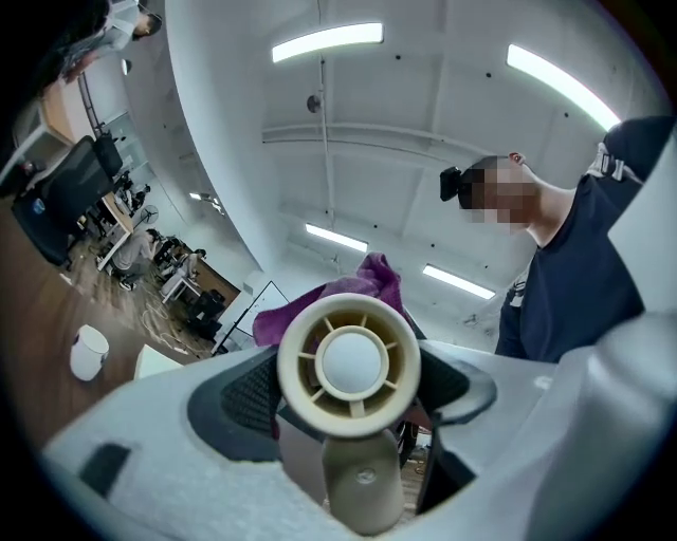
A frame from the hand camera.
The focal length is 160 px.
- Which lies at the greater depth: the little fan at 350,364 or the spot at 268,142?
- The spot at 268,142.
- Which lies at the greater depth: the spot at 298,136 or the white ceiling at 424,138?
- The spot at 298,136.
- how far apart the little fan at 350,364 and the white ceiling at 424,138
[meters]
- 2.470 meters.
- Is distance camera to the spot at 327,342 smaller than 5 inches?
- Yep.
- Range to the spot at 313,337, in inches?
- 3.8 inches.
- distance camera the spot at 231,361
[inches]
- 2.7 inches.
